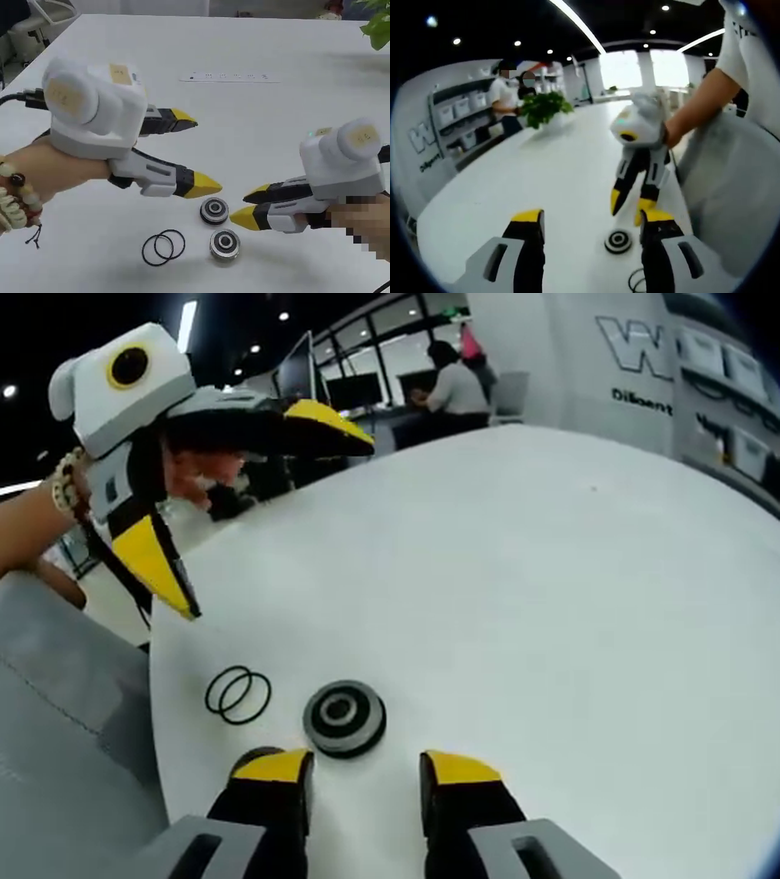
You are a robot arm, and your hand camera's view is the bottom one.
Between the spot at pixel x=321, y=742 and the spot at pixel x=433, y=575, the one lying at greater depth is the spot at pixel x=433, y=575.
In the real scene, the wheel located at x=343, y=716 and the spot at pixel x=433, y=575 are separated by 15.1 centimeters, point to point.
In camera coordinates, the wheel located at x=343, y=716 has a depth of 13.8 centimeters.
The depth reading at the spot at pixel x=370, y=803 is 11.7 centimeters.
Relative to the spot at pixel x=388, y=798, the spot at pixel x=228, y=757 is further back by 2.5 centimeters.
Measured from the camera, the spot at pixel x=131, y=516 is 9.3 centimeters away.
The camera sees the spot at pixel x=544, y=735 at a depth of 12.7 centimeters.
